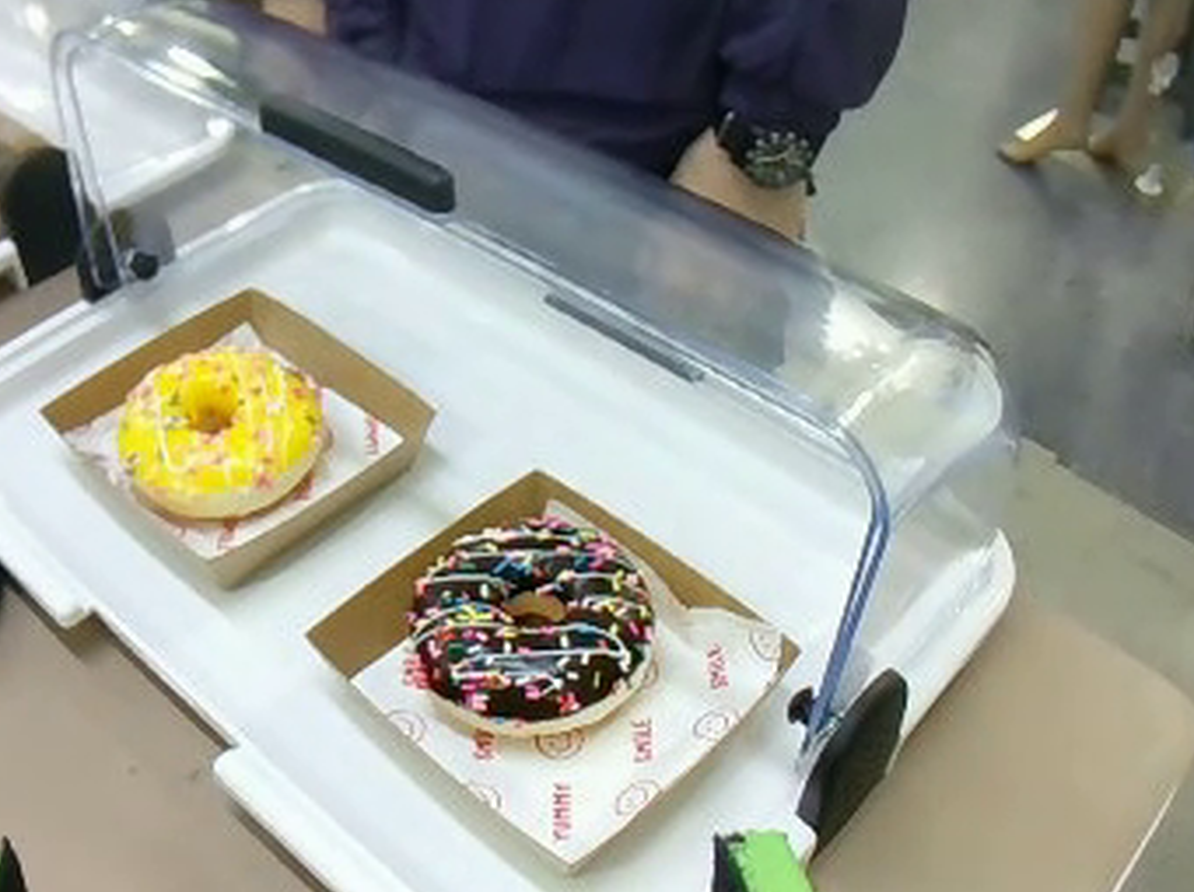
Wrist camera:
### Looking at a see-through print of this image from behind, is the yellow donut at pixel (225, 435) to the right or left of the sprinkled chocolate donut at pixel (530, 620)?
right

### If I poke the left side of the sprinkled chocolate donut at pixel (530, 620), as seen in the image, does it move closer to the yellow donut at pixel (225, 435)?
no

